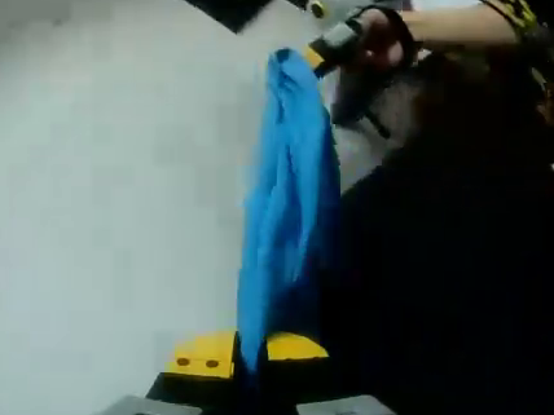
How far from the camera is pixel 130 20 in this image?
1046 mm

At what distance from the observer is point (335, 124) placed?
135.9 centimetres

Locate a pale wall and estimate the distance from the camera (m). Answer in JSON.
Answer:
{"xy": [30, 194], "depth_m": 0.512}

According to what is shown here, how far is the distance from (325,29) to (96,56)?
1065mm

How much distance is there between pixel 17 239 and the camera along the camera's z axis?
44.8 cm

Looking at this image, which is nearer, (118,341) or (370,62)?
(370,62)

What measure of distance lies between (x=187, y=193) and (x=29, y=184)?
48.5 centimetres

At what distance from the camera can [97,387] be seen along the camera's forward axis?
1.370 feet

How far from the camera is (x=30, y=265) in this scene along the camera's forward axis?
0.447 metres

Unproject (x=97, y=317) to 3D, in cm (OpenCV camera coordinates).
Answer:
(-40.8, 26.0, 49.8)

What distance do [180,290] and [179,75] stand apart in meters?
0.863

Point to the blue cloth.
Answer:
[282, 194]

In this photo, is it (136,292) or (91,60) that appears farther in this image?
(91,60)

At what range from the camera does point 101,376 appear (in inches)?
17.16

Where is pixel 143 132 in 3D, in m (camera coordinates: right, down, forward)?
(-0.431, -0.248, 0.791)

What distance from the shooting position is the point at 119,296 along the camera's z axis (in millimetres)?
550

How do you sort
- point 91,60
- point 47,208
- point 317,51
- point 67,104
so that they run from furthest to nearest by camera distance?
1. point 91,60
2. point 67,104
3. point 47,208
4. point 317,51

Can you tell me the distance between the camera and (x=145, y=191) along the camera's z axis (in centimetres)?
71.0

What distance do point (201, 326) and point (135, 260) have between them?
0.779 ft
